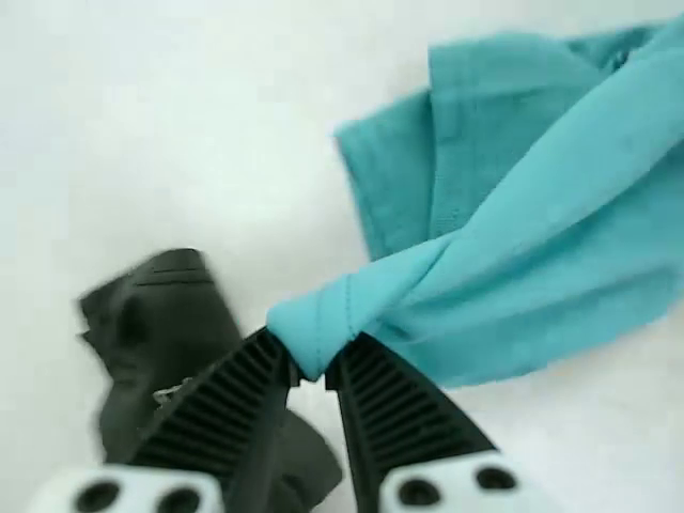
Input: Is the distance from the camera to the spot at pixel x=388, y=174 smaller than the distance from the camera to the spot at pixel x=48, y=265?
Output: Yes
Input: What's the depth to the spot at pixel x=509, y=149?
Output: 209 mm
Input: Which is the more faraway one, the spot at pixel x=587, y=403 or the spot at pixel x=133, y=482?
Output: The spot at pixel x=587, y=403
Input: Distance of the spot at pixel x=138, y=226 from the lens?
Output: 288 mm
